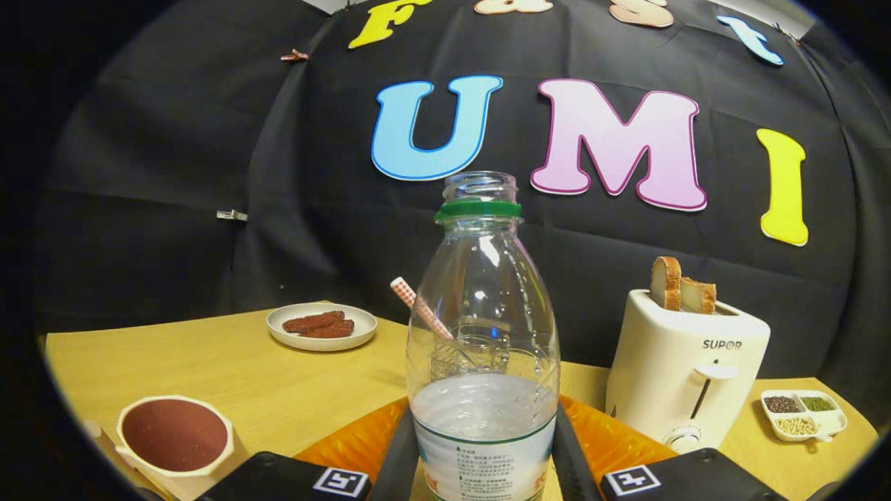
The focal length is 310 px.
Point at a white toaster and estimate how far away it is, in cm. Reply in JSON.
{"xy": [689, 356], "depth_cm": 19.3}
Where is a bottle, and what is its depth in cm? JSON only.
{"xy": [485, 353], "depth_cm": 10.0}
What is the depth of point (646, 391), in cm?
21.4
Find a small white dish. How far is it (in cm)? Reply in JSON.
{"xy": [311, 308], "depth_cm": 57.0}
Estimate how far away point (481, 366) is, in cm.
10.0
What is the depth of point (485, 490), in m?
0.10
